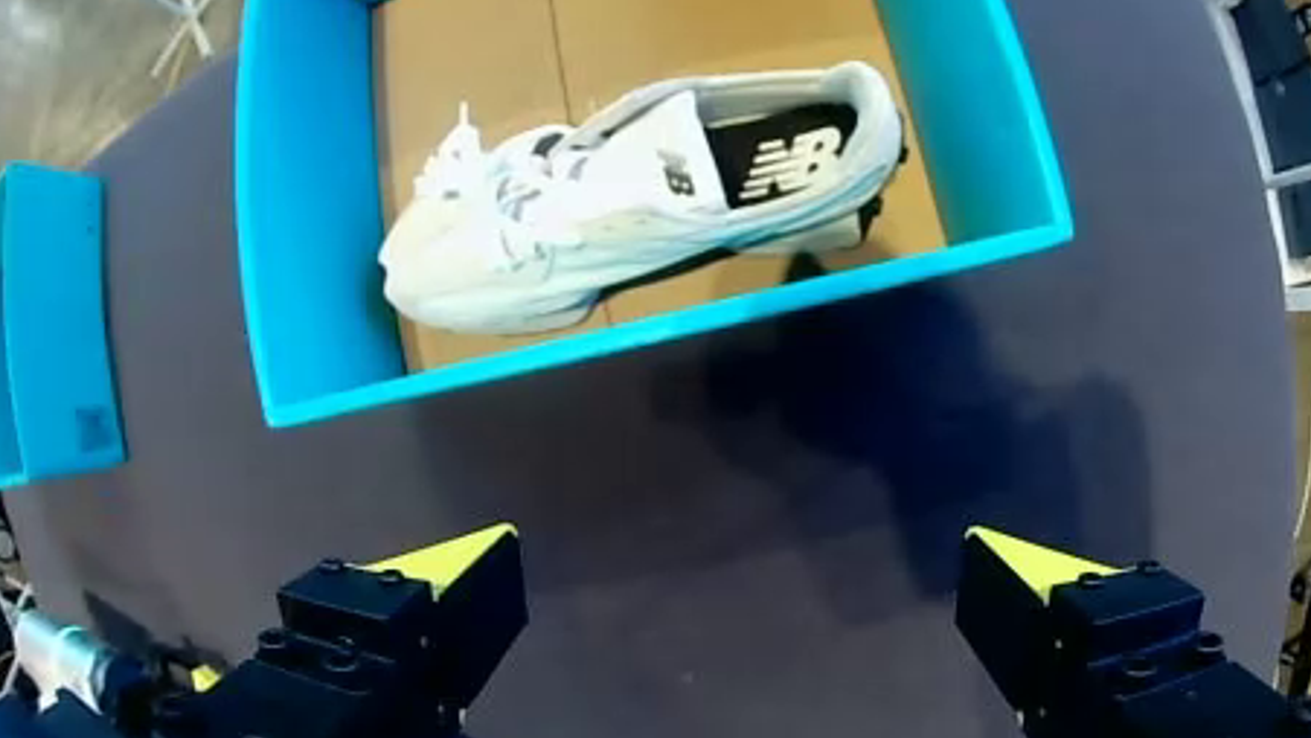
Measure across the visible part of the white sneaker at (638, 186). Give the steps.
Physical size ~ 8.3 cm
Opposite edges: (623, 98), (655, 275)
Apparent size = sqrt((655 - 623)**2 + (275 - 98)**2) = 180 px
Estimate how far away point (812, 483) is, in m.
0.363
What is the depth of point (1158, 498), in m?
0.363
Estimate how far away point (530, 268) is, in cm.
28.1
